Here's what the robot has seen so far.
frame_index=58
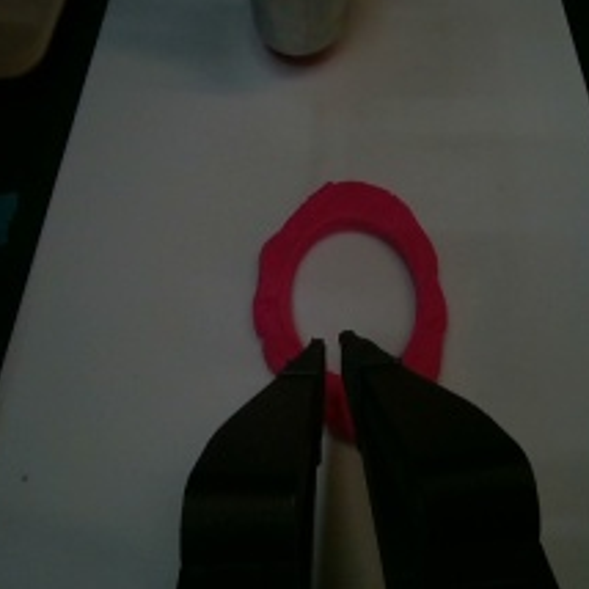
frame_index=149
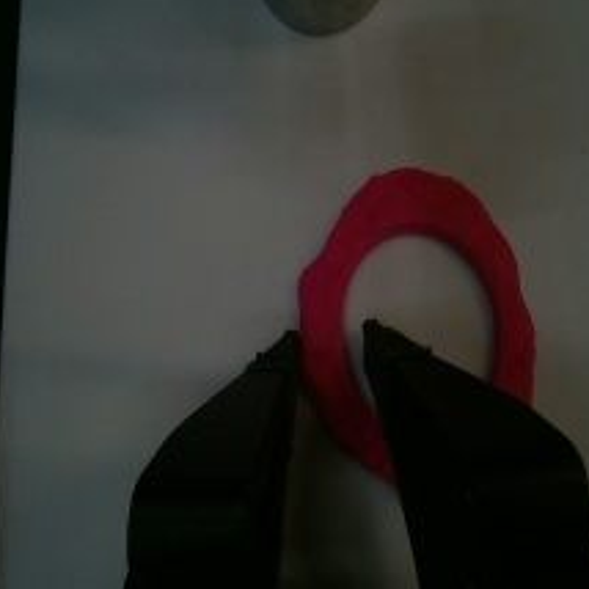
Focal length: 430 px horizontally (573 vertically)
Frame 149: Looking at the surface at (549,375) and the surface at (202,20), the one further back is the surface at (202,20).
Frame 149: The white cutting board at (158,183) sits 15.3 cm from the camera.
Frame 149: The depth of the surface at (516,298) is 13.7 cm.
